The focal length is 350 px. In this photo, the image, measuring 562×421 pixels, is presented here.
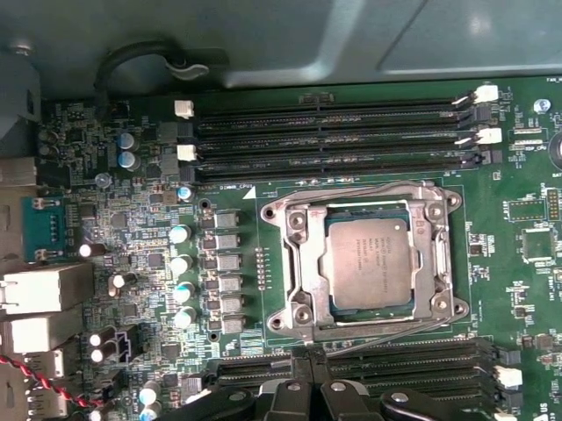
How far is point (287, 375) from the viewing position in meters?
0.17

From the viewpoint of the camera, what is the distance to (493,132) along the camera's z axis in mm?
161

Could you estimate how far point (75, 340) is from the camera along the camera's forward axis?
0.17m

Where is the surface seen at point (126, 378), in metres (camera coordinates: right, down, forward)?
(-0.078, 0.082, 0.173)

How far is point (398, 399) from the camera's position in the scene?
3.85 inches

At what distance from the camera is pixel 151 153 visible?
17.3 centimetres

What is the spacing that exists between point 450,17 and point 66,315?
202 mm

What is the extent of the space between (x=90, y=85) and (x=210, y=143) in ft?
0.20

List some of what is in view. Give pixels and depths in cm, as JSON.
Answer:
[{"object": "small flat square silver-grey cpu", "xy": [370, 262], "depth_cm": 16.9}, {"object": "thin silver frame cpu cover", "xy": [437, 262], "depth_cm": 17.3}, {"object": "dark green motherboard", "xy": [527, 289], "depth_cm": 18.0}]

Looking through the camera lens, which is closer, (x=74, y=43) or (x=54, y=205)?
(x=74, y=43)

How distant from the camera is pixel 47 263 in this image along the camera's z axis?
16.7 cm

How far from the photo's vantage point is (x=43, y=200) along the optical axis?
16.8 centimetres

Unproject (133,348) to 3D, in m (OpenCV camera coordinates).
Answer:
(-0.070, 0.063, 0.163)

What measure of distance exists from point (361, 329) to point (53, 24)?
178 millimetres

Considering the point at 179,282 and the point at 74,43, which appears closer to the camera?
the point at 74,43

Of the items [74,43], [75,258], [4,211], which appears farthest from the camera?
[75,258]

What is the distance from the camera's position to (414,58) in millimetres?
157

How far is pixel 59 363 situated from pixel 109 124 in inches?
4.56
